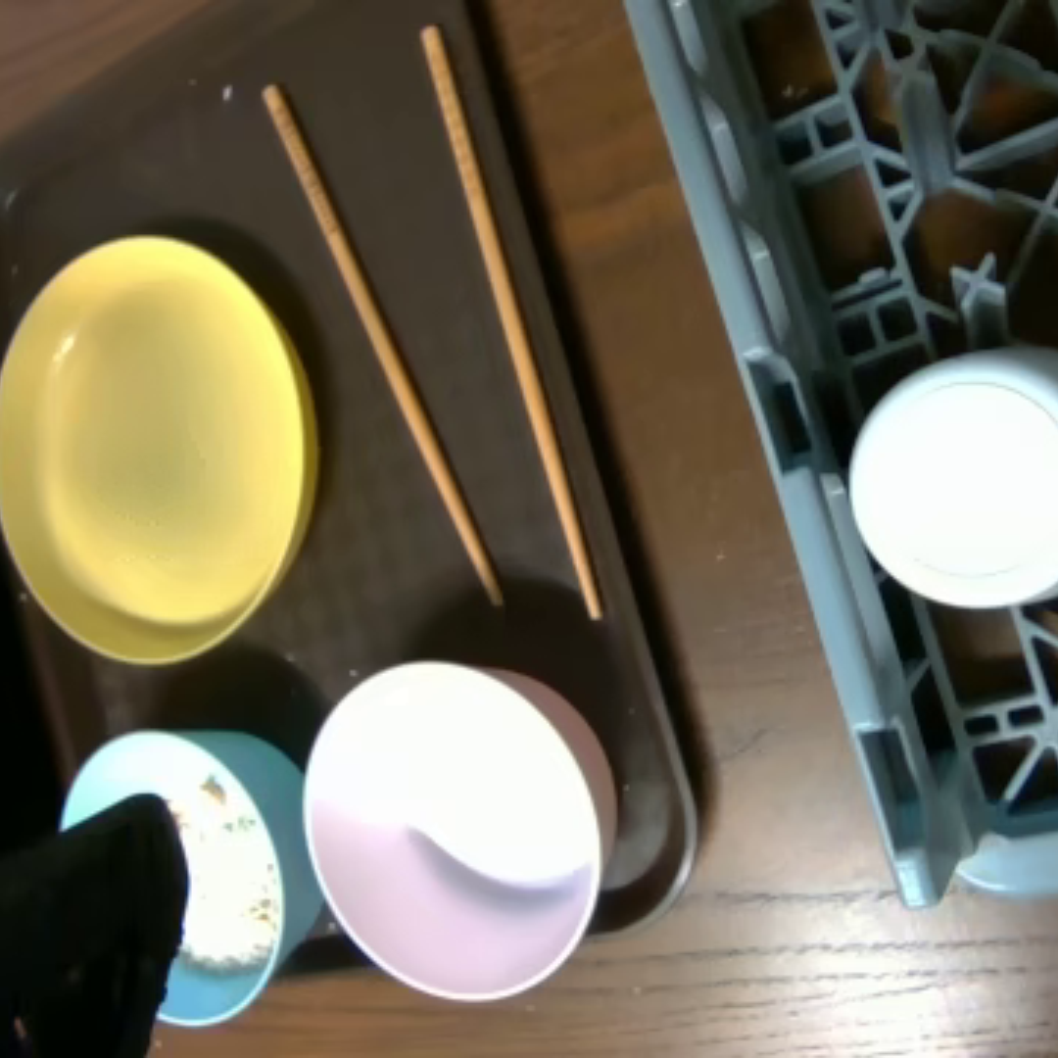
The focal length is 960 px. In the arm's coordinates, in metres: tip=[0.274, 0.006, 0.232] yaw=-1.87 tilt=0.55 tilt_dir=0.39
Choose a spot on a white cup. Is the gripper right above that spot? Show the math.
White cup: pixel (1000, 486)
Spot straight below the gripper: (852, 662)
Error right in the image ≈ 0.032 m
Error up in the image ≈ 0.042 m
Image right, in the arm's axes = (cos(yaw), sin(yaw)) = (cos(-1.87), sin(-1.87)) = (-0.295, -0.956)
Image up, in the arm's axes = (-sin(yaw), cos(yaw)) = (0.956, -0.295)
Move = error right × image right + error up × image up = 0.032 × (-0.295, -0.956) + 0.042 × (0.956, -0.295) = (0.031, -0.043) m
New position = tip + move = (0.274, 0.006) + (0.031, -0.043) = (0.305, -0.037) m
Length of the move = √(0.031² + (-0.043)²) = 0.053 m
Lined up (within 0.02 m)? 0.053 ≥ 0.02, so no
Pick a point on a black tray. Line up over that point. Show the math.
Black tray: pixel (151, 160)
Spot straight below the gripper: (852, 662)
Error right in the image ≈ -0.328 m
Error up in the image ≈ 0.193 m
Image right, in the arm's axes = (cos(yaw), sin(yaw)) = (cos(-1.87), sin(-1.87)) = (-0.295, -0.956)
Image up, in the arm's axes = (-sin(yaw), cos(yaw)) = (0.956, -0.295)
Move = error right × image right + error up × image up = -0.328 × (-0.295, -0.956) + 0.193 × (0.956, -0.295) = (0.281, 0.257) m
New position = tip + move = (0.274, 0.006) + (0.281, 0.257) = (0.555, 0.263) m
Length of the move = √(0.281² + 0.257²) = 0.381 m
Lined up to begin with (within 0.02 m)? 0.381 ≥ 0.02, so no
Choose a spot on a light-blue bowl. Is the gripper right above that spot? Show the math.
Light-blue bowl: pixel (157, 762)
Spot straight below the gripper: (852, 662)
Error right in the image ≈ -0.310 m
Error up in the image ≈ -0.076 m
Image right, in the arm's axes = (cos(yaw), sin(yaw)) = (cos(-1.87), sin(-1.87)) = (-0.295, -0.956)
Image up, in the arm's axes = (-sin(yaw), cos(yaw)) = (0.956, -0.295)
Move = error right × image right + error up × image up = -0.310 × (-0.295, -0.956) + (-0.076) × (0.956, -0.295) = (0.019, 0.319) m
New position = tip + move = (0.274, 0.006) + (0.019, 0.319) = (0.293, 0.325) m
Length of the move = √(0.019² + 0.319²) = 0.320 m
Lined up (within 0.02 m)? 0.320 ≥ 0.02, so no
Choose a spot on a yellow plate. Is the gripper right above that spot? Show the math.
Yellow plate: pixel (151, 421)
Spot straight below the gripper: (852, 662)
Error right in the image ≈ -0.330 m
Error up in the image ≈ 0.074 m
Image right, in the arm's axes = (cos(yaw), sin(yaw)) = (cos(-1.87), sin(-1.87)) = (-0.295, -0.956)
Image up, in the arm's axes = (-sin(yaw), cos(yaw)) = (0.956, -0.295)
Move = error right × image right + error up × image up = -0.330 × (-0.295, -0.956) + 0.074 × (0.956, -0.295) = (0.168, 0.294) m
New position = tip + move = (0.274, 0.006) + (0.168, 0.294) = (0.442, 0.300) m
Length of the move = √(0.168² + 0.294²) = 0.339 m
Lined up (within 0.02 m)? 0.339 ≥ 0.02, so no
